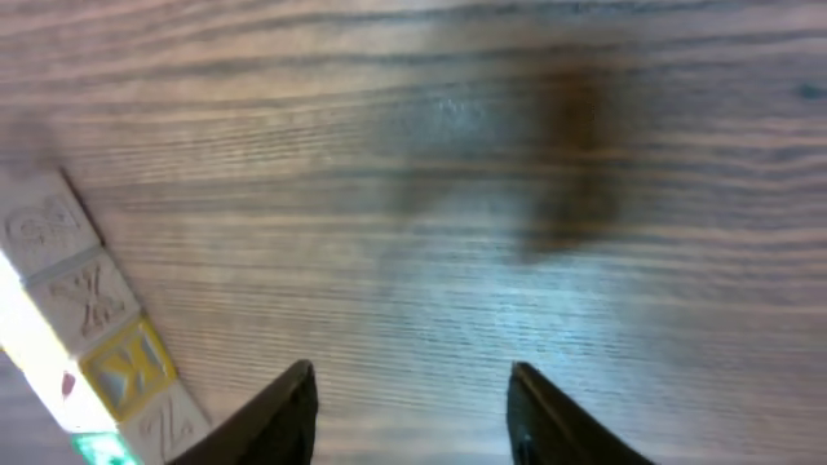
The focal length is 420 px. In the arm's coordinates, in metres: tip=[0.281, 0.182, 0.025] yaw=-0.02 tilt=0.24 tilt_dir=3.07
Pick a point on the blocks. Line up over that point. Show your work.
Blocks: at (89, 339)
Going straight down, the gripper lands at: (438, 299)
Error right in the picture: about -0.120 m
Error up in the picture: about -0.024 m
Picture right, in the arm's axes = (cos(yaw), sin(yaw)) = (cos(-0.02), sin(-0.02)) = (1.000, -0.020)
Picture up, in the arm's axes = (-sin(yaw), cos(yaw)) = (0.020, 1.000)
Move = error right * picture right + error up * picture up = -0.120 * (1.000, -0.020) + (-0.024) * (0.020, 1.000) = (-0.120, -0.022) m
New position = tip + move = (0.281, 0.182) + (-0.120, -0.022) = (0.161, 0.160) m
Distance to move = sqrt((-0.120)^2 + (-0.022)^2) = 0.122 m
Already lined up (within 0.02 m)? 0.122 >= 0.02, so no
